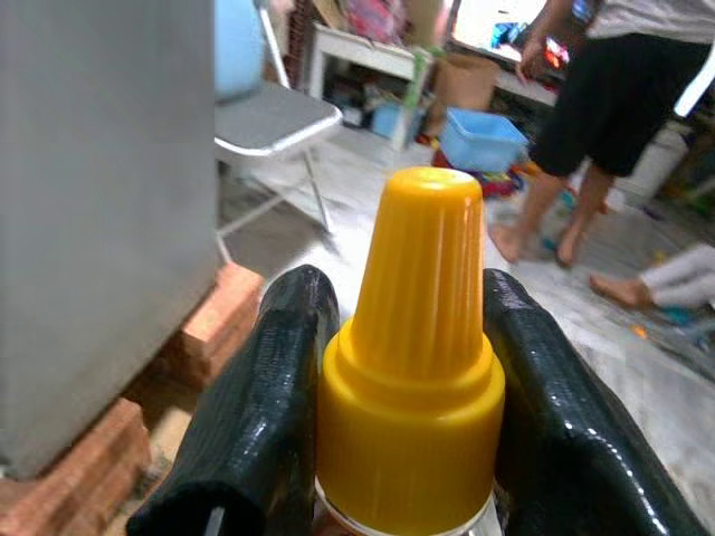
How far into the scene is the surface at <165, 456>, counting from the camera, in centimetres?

80.6

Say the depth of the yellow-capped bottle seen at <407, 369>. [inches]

2.4

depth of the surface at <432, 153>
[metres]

1.879

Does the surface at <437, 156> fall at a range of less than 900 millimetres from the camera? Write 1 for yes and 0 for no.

0

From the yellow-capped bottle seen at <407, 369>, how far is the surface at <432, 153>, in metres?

1.903

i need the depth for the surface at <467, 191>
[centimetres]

6.1

